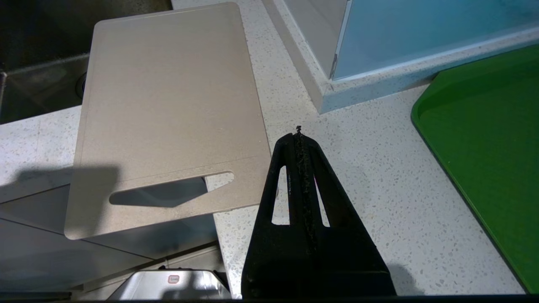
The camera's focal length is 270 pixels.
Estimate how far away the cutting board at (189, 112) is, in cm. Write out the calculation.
Real span ≈ 25.6 cm
Endpoints: (78, 132), (259, 100)
Apparent span = √((259 - 78)² + (132 - 100)²) = 184 px
Distance from the camera = focal length × real span / apparent span = 270 × 25.6 / 184 = 37.6 cm
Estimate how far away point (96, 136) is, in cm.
36.8
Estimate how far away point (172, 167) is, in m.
0.34
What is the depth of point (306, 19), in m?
0.35
